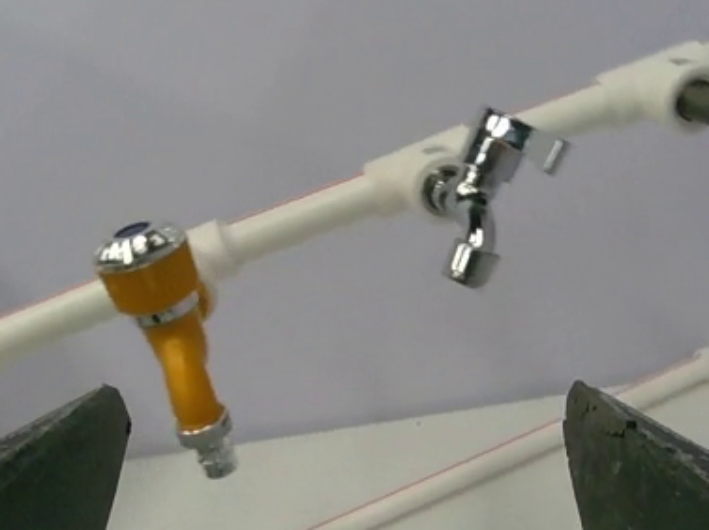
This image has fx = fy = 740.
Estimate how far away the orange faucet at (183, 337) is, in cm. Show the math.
Real size ≈ 9.5 cm
Edge pixels: (128, 227), (229, 430)
Size in pixels = √((229 - 128)² + (430 - 227)²) = 227 px
Depth = focal length × real size / size in pixels = 740 × 9.5 / 227 = 31.0 cm
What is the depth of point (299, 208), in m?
0.41
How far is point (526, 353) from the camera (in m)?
0.84
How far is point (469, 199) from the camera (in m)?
0.35
